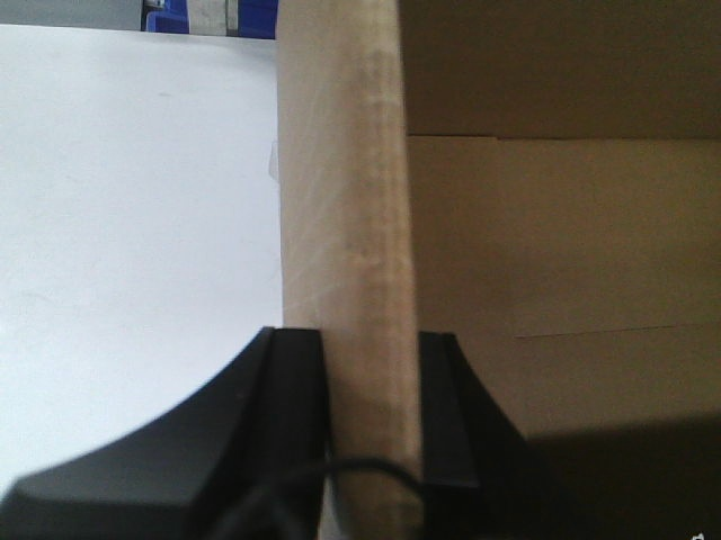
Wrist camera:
From the pale table at (136, 225) to pixel (585, 351) it is 0.399 m.
Between pixel (114, 356) and pixel (17, 96), the one that lies farther from the camera is pixel (17, 96).
From where the picture was taken, the pale table at (136, 225) is about 0.527 m away.
From where the picture was taken, pixel (260, 164) is about 0.584 m away.
